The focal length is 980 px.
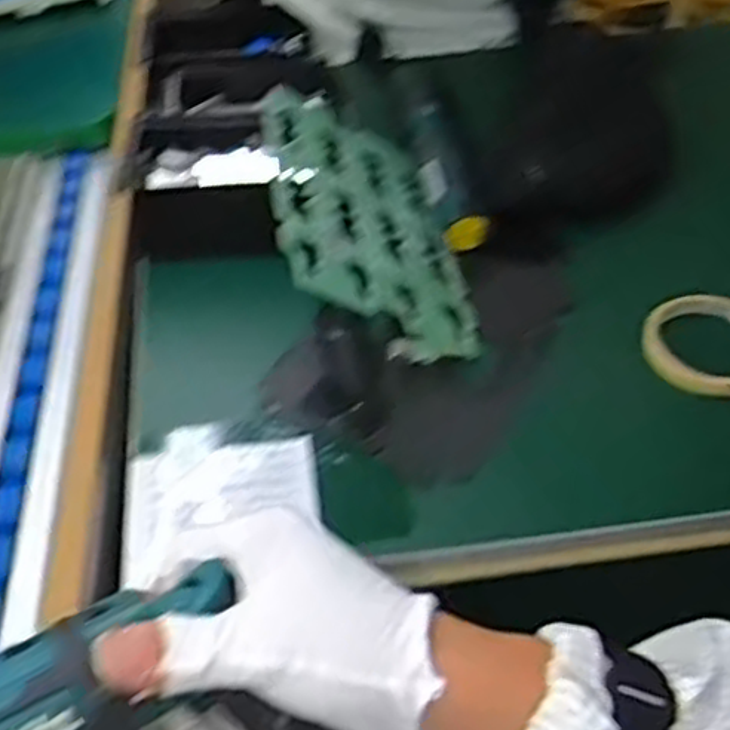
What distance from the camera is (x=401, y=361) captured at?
713 millimetres

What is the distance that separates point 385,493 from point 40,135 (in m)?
0.807

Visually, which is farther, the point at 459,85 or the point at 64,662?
the point at 459,85

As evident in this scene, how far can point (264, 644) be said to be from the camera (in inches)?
13.84

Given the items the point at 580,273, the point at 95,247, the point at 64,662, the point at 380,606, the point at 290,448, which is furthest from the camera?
the point at 580,273

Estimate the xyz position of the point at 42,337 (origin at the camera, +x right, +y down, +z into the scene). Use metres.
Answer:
(-0.239, -0.021, 0.720)

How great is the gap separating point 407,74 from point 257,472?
49.4 cm

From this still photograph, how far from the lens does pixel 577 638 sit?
0.391m

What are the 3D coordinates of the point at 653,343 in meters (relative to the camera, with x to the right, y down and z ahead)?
(0.203, -0.016, 0.696)

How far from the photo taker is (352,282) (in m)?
0.662

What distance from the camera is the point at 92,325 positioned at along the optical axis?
69.9 cm

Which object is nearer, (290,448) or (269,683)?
(269,683)

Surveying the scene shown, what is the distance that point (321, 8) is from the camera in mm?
1072

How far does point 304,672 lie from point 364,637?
2.7 centimetres

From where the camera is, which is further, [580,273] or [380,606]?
[580,273]

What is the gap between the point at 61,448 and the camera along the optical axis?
63.2 centimetres

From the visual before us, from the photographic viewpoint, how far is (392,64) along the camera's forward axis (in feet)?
3.256

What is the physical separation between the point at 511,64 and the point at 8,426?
2.397 ft

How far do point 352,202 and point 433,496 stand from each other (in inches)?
9.56

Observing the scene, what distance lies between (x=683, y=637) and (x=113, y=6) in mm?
954

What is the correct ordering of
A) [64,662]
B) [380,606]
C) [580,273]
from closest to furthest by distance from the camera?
[64,662] < [380,606] < [580,273]

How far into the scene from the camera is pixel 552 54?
3.619 feet

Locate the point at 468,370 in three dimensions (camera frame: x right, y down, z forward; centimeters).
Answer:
(7.4, 0.3, 71.1)
